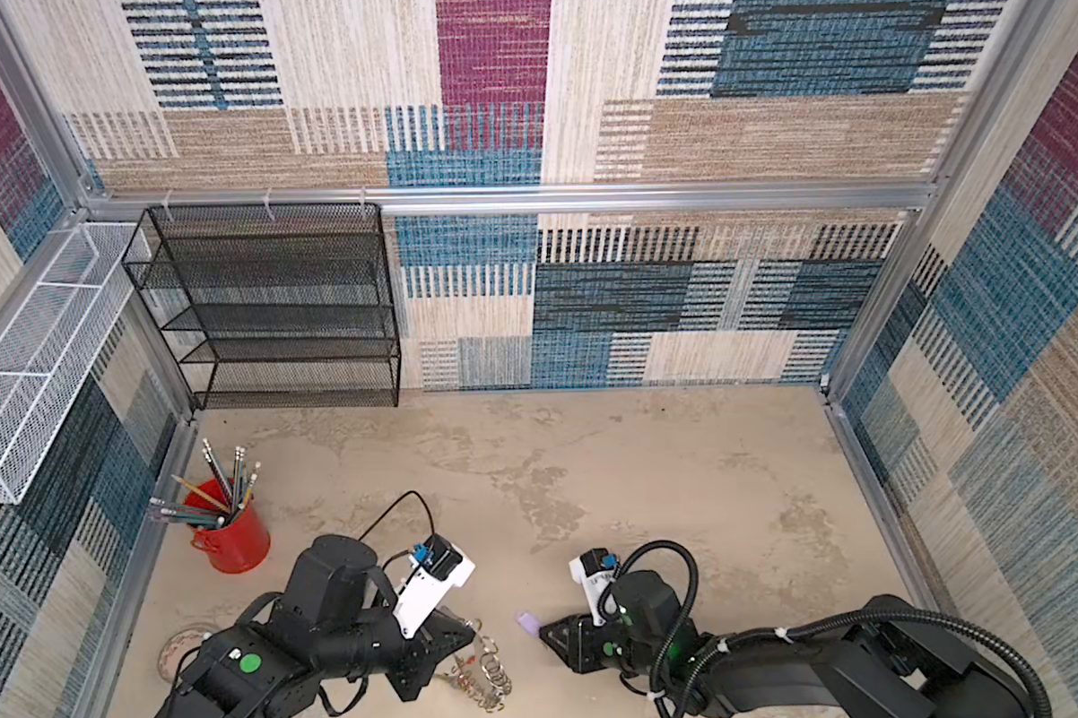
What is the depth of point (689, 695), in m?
0.679
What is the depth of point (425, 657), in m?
0.614
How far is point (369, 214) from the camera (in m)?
0.949
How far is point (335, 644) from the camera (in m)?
0.589
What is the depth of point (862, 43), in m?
0.821
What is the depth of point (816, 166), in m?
0.949
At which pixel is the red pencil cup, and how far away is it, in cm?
(231, 530), 92.4 cm
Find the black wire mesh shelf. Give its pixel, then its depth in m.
(293, 305), 1.115 m
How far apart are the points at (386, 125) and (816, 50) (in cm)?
54.0
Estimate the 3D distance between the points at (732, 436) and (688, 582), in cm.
49.2
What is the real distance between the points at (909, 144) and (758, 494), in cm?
53.2
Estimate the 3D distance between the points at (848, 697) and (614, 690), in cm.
37.1
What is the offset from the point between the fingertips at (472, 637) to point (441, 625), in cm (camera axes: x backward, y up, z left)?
6.1, 2.8, 2.8
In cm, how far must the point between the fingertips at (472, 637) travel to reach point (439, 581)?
12.1
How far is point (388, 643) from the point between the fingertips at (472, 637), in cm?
12.4
